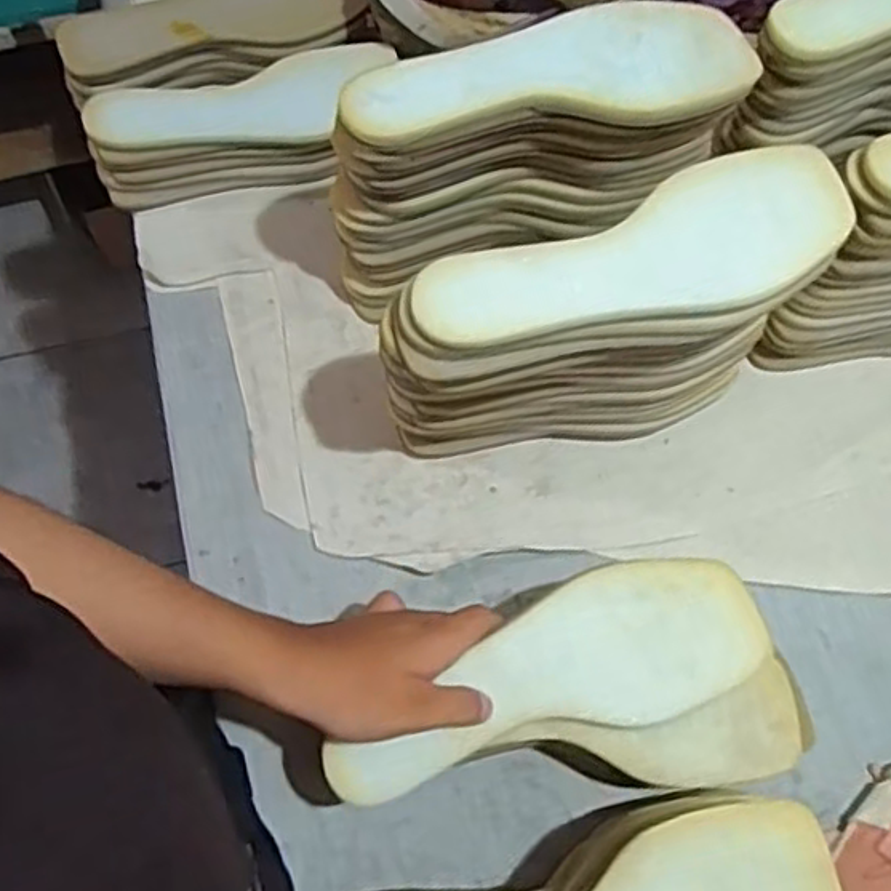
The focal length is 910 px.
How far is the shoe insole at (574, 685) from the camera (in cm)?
48.7
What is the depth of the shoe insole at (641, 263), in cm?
47.7
